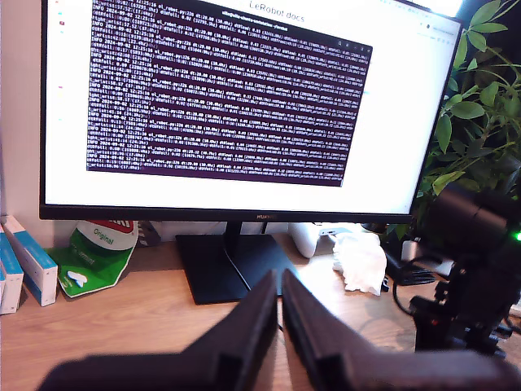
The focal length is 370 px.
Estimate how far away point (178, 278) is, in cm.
55.1
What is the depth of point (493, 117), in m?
0.700
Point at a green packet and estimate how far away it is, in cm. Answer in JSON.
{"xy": [93, 262], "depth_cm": 53.2}
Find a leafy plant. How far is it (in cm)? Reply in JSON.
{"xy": [475, 154], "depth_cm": 67.5}
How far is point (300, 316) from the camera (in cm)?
9.5
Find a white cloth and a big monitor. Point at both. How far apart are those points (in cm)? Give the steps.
White cloth: at (359, 256), depth ≈ 64.9 cm
Big monitor: at (216, 110), depth ≈ 45.9 cm
Gap in the image plane ≈ 30.7 cm
Depth gap = 64.9 − 45.9 = 19.0 cm
Distance = √(gap in the image plane² + depth gap²) = √(30.7² + 19.0²) = 36.1 cm
